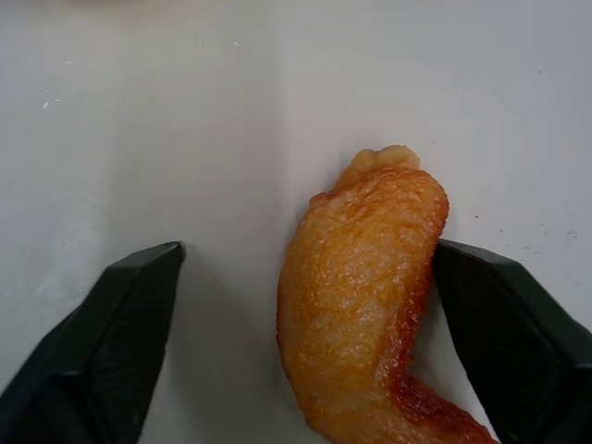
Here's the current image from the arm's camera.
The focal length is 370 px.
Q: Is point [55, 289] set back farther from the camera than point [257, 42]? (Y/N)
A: N
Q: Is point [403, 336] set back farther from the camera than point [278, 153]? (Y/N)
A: N
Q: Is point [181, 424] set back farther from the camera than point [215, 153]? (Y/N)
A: N
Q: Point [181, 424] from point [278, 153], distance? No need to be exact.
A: 3 inches
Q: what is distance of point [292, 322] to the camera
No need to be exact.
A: 3 inches
